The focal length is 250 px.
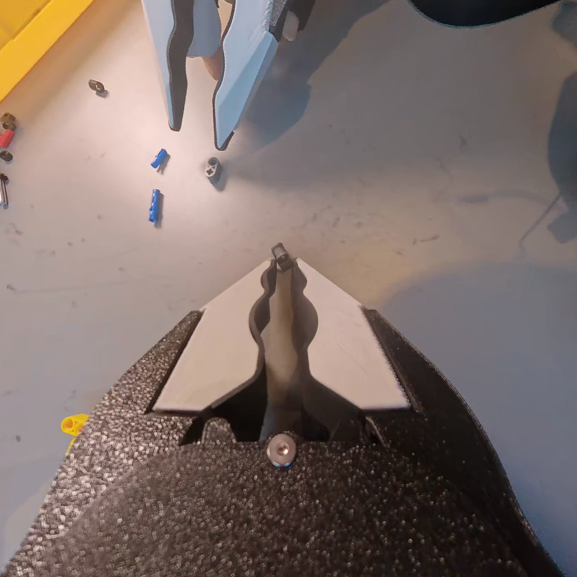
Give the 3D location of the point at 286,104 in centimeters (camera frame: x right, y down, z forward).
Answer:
(-0.1, -13.4, 18.6)

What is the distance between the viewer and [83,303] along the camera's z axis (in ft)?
0.550

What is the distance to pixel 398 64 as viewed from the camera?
0.595 ft

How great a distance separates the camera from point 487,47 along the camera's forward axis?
17.6cm

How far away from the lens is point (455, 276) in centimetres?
14.2

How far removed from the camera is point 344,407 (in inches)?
2.60

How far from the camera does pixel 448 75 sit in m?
0.174

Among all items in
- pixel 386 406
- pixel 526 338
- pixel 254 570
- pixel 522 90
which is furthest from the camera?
pixel 522 90

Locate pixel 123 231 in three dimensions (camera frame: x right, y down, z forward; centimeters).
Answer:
(-11.5, -4.0, 17.7)

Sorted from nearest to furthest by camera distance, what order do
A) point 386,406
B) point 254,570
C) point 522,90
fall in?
1. point 254,570
2. point 386,406
3. point 522,90

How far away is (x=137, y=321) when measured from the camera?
0.524 ft

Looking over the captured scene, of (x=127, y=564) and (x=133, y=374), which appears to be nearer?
(x=127, y=564)

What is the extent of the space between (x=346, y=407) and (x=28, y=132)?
1.041ft

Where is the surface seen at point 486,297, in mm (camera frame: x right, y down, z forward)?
(107, 5, 137)

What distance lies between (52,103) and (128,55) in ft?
0.248

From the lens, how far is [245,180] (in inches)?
6.89

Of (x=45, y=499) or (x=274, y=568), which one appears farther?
(x=45, y=499)

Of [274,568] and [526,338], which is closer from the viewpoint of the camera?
[274,568]

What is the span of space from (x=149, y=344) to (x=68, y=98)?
0.746 ft

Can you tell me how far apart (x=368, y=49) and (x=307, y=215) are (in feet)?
0.460

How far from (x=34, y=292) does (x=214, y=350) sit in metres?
0.178

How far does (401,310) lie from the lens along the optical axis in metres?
0.141

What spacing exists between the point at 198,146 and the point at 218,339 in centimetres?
16.5
